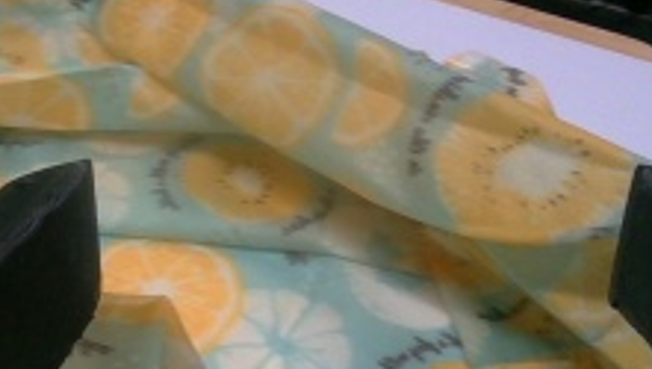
Point to the cloth. Answer: column 258, row 199
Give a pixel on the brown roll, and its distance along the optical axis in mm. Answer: not visible
